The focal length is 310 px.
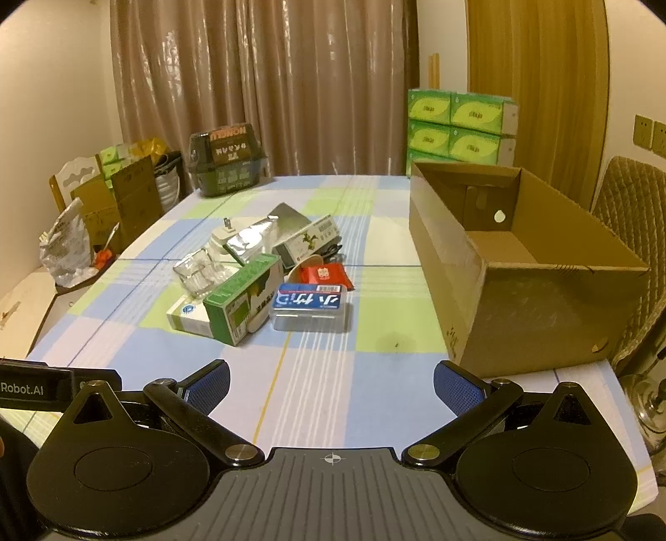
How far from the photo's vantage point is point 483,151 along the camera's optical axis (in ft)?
1.893

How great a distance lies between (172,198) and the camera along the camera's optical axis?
1.502m

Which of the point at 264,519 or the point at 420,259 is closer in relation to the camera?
the point at 264,519

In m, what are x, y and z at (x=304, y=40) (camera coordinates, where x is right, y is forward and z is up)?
(-0.141, 1.227, 1.271)

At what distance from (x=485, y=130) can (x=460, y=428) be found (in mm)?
679

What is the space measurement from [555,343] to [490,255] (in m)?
0.246

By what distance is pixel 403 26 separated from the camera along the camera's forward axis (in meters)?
1.101

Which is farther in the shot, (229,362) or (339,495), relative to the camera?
(229,362)

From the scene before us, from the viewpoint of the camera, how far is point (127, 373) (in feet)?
0.978

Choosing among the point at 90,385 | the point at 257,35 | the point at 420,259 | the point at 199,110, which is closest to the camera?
the point at 90,385

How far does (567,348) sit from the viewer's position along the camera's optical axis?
0.249 meters

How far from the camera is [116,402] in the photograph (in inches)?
2.58

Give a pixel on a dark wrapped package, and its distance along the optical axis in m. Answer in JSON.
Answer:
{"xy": [227, 160], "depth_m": 0.703}

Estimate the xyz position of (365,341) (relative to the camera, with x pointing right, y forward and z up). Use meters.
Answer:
(0.036, 0.334, -0.057)

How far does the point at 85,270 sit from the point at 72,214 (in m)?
0.239

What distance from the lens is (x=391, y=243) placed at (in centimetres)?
50.8

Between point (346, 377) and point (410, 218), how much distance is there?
0.331m

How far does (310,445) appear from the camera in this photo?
23.5 centimetres
